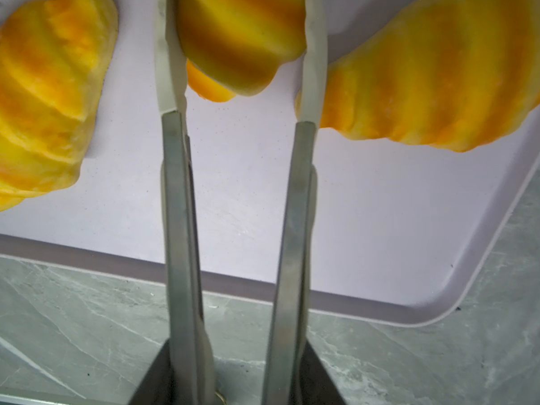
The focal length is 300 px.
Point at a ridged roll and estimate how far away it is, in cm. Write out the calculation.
Pixel: (243, 9)
Opposite edges: (177, 9), (304, 9)
Apparent span = 304 − 177 = 127 px
Physical span ≈ 5.1 cm
Distance = focal length × physical span ÷ apparent span = 300 × 5.1 ÷ 127 = 12.0 cm
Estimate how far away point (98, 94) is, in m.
0.17
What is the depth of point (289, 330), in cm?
7.9
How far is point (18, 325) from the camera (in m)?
0.25
